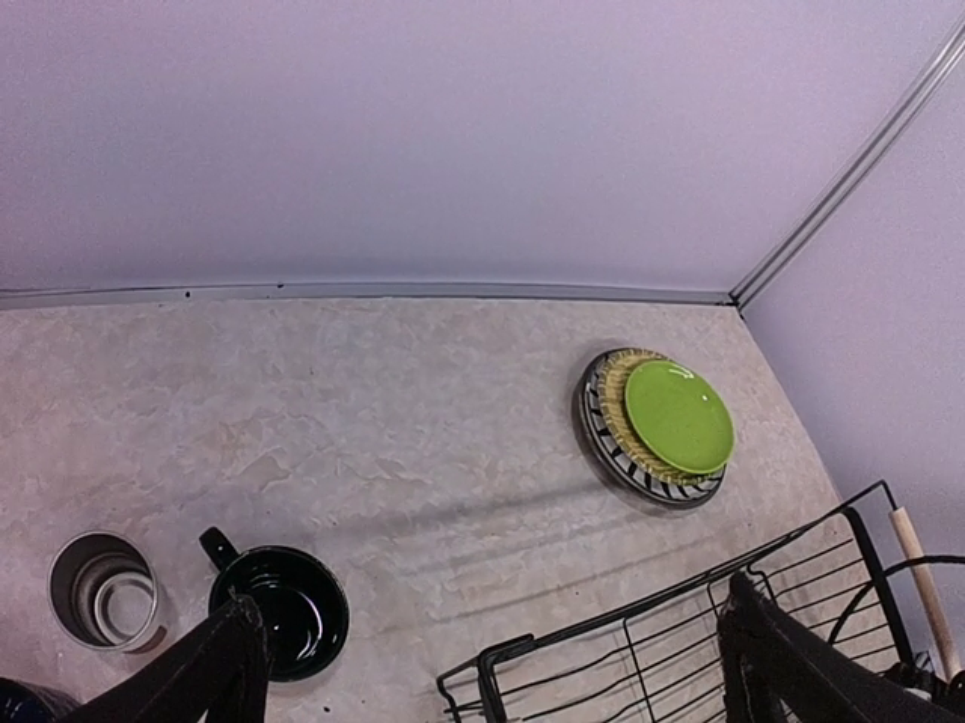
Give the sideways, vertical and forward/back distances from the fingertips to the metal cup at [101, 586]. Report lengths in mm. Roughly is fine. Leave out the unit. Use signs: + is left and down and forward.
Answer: (287, 197, 137)
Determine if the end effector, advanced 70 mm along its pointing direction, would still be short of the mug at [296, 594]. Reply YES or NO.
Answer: YES
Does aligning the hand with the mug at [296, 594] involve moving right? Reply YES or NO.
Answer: NO
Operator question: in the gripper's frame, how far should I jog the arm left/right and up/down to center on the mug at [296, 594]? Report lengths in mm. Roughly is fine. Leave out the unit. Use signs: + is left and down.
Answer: (137, 216)
